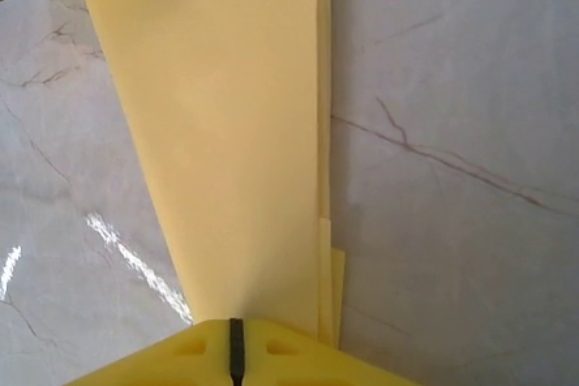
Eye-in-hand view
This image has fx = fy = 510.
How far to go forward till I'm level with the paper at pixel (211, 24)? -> 1.5 centimeters along the approach axis.
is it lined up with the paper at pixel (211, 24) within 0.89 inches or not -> No
